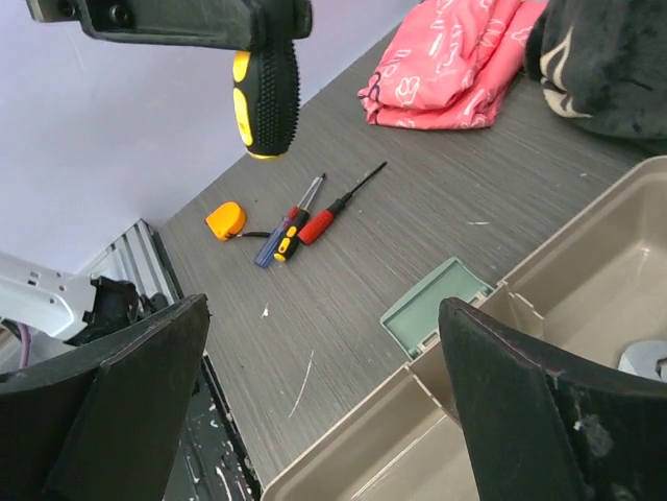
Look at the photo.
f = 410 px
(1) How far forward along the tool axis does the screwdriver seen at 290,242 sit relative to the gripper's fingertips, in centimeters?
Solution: around 29.5 centimeters
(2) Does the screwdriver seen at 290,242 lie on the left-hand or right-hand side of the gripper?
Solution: left
